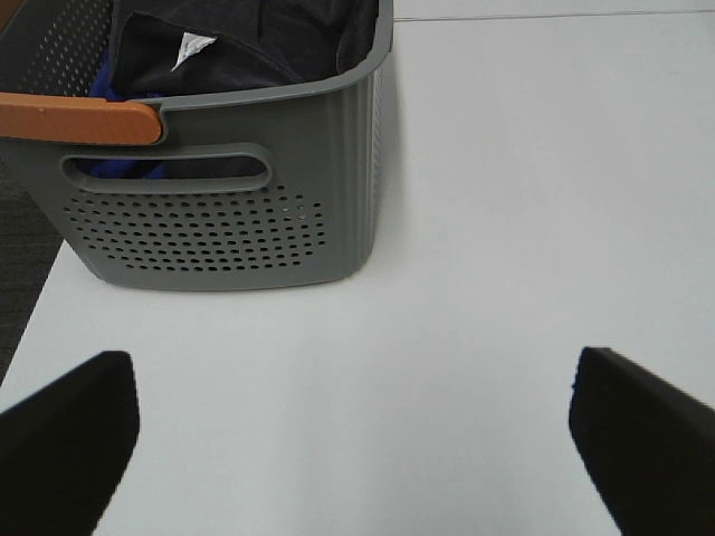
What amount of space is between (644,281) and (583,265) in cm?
4.4

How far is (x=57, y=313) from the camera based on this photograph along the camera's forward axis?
0.427 meters

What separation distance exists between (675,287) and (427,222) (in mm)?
194

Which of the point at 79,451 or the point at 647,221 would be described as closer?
the point at 79,451

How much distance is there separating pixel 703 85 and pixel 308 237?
0.469 meters

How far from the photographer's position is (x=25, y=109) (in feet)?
0.926

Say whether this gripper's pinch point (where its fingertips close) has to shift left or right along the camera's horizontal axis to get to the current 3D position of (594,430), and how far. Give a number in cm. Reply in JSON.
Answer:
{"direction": "right", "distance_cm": 4.8}

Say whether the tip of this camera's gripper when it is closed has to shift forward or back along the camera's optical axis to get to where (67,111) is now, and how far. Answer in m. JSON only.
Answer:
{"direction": "forward", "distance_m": 0.159}

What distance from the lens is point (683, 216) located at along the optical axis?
0.465 m

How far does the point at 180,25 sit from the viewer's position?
424mm

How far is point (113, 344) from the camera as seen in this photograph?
409mm

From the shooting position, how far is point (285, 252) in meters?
0.393

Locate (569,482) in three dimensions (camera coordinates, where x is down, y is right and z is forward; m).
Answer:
(0.145, 0.130, 0.337)

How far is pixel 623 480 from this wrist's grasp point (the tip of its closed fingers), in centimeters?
5.4

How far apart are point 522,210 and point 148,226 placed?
0.304 meters

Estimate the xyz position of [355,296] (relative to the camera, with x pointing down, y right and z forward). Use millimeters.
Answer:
(41, 0, 429)

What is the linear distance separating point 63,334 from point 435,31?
517 millimetres

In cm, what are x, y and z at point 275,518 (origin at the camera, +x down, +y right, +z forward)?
(16.4, -4.8, 33.1)

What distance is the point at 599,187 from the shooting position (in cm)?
49.2

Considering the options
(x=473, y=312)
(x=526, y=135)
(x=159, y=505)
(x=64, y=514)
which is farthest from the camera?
(x=526, y=135)

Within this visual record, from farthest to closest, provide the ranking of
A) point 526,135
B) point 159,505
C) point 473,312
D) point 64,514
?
point 526,135, point 473,312, point 159,505, point 64,514

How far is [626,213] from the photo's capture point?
1.542 ft

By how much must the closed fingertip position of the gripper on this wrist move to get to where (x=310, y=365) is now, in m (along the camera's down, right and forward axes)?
(0.055, -0.032, 0.272)

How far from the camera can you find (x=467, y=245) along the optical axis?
45.6 cm

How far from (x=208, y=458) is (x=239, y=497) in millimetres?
33

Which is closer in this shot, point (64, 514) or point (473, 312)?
point (64, 514)
